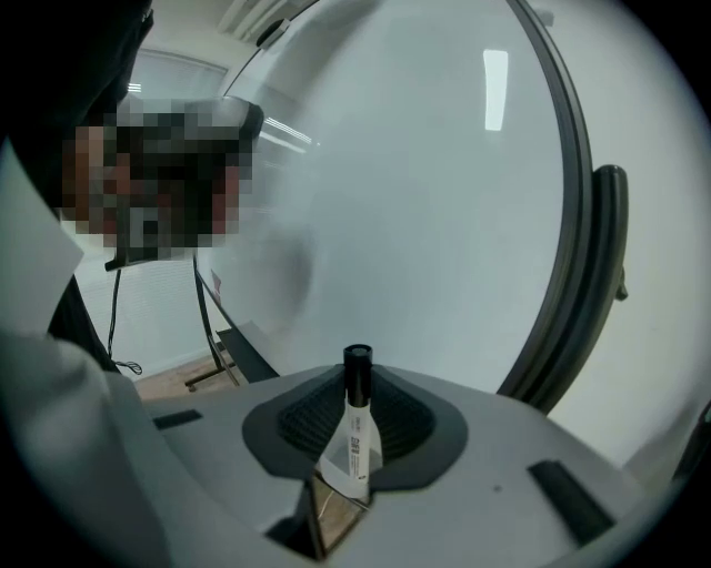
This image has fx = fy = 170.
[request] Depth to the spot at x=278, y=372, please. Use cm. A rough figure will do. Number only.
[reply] 26
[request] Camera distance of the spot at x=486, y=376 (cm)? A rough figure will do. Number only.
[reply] 10
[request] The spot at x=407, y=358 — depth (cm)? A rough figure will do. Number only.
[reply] 13
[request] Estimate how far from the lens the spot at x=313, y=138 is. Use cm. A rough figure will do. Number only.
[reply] 15
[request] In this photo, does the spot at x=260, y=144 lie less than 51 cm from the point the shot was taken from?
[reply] yes
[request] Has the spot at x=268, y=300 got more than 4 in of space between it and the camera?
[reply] yes
